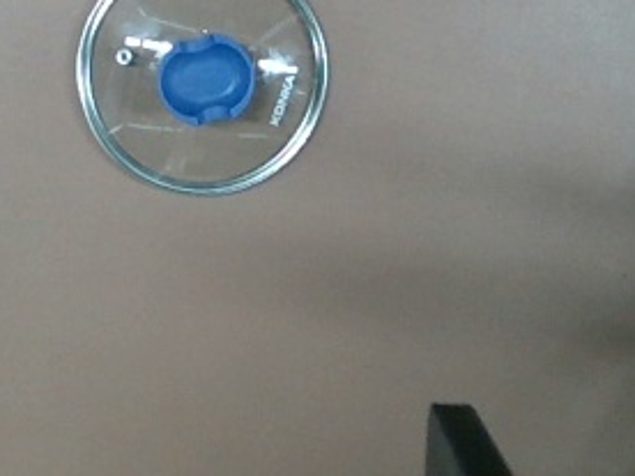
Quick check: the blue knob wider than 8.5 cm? no
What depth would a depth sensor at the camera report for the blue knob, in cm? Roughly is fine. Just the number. 57
